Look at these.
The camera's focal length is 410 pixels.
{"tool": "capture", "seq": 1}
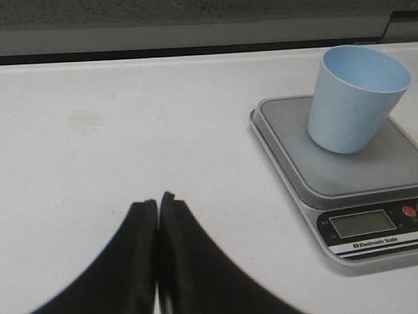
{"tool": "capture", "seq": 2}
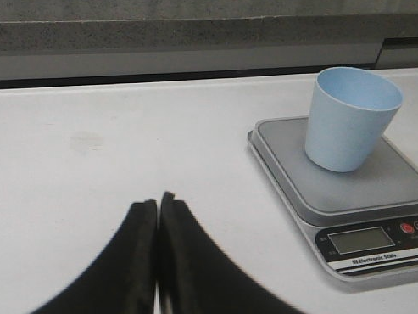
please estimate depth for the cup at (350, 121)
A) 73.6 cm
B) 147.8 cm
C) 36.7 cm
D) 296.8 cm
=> C
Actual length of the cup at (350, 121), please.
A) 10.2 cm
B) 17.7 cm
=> A
